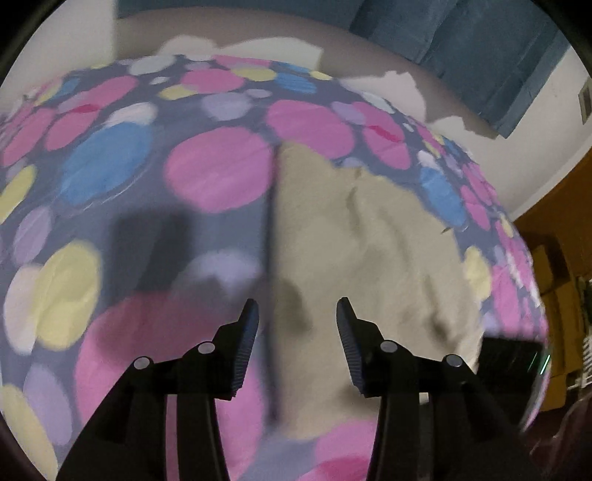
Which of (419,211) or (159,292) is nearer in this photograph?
(159,292)

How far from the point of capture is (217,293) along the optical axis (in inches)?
6.63

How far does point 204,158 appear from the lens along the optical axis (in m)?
0.224

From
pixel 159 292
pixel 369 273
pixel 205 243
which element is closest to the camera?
pixel 159 292

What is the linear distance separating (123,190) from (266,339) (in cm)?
19.9

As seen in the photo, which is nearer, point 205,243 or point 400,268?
point 205,243

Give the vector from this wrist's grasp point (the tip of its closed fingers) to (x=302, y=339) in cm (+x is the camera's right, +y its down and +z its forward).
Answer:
(0.3, 3.9, 4.1)

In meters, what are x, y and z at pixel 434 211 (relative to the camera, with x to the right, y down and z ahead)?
(0.223, -0.059, 0.322)

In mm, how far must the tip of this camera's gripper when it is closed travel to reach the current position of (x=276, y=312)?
53

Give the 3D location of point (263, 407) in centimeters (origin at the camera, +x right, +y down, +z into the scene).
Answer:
(-2.5, 11.6, 13.5)

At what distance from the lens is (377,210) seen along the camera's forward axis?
273 millimetres

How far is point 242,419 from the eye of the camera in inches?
4.94

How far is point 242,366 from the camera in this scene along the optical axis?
0.081m

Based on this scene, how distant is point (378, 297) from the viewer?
21.3cm

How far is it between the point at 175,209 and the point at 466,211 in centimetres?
51.4

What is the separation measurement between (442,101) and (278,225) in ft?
2.480

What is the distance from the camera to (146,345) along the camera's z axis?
0.427 ft

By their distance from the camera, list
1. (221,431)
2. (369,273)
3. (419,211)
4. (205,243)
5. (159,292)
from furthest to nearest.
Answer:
(419,211) → (369,273) → (205,243) → (159,292) → (221,431)

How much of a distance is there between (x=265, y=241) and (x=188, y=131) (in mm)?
179

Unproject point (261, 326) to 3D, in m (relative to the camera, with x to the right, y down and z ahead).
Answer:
(-0.028, 0.061, 0.169)

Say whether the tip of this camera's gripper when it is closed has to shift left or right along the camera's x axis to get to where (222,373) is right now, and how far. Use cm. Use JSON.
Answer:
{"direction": "left", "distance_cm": 2.5}

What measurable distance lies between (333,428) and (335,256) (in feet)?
0.521

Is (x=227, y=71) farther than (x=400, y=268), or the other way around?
(x=227, y=71)

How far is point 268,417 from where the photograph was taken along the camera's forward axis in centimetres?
13.2

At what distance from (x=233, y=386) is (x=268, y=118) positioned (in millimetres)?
327

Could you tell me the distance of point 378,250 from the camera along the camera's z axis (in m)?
0.242

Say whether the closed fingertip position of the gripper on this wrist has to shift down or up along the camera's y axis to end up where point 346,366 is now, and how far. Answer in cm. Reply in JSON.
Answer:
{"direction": "down", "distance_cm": 6.4}
